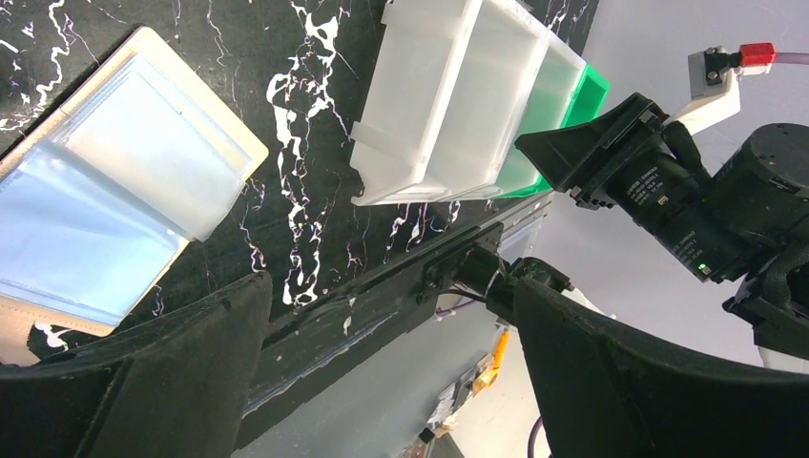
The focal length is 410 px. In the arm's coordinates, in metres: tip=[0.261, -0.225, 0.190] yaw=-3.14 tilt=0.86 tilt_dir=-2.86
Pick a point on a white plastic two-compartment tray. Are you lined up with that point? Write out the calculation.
White plastic two-compartment tray: pixel (465, 47)
Spot straight below the gripper: (182, 145)
Offset right in the picture ~ 0.170 m
Offset up in the picture ~ 0.035 m
Picture right, in the arm's axes = (cos(yaw), sin(yaw)) = (cos(-3.14), sin(-3.14)) = (-1.000, -0.002)
Picture up, in the arm's axes = (-sin(yaw), cos(yaw)) = (0.002, -1.000)
Move = offset right * picture right + offset up * picture up = 0.170 * (-1.000, -0.002) + 0.035 * (0.002, -1.000) = (-0.170, -0.035) m
Goal = tip + move = (0.261, -0.225) + (-0.170, -0.035) = (0.091, -0.260) m
Distance to move = sqrt((-0.170)**2 + (-0.035)**2) = 0.174 m
Lined up (within 0.02 m)? 0.174 >= 0.02, so no
